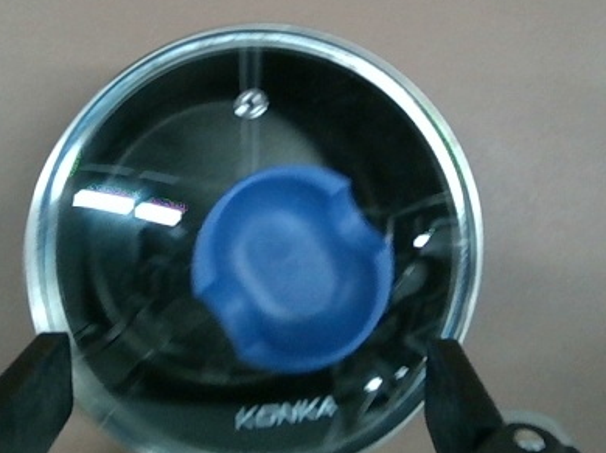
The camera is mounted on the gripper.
- The gripper should point straight at the blue knob. How far must it move in each in-plane direction?
- 0.011 m to the right; 0.025 m up
- From the tips of the fingers, how far is it to the lid @ <246, 146>?
- 0.109 m
- Would the hand remain short of the blue knob following a 0.05 m forward move along its axis? Yes or no?
- no
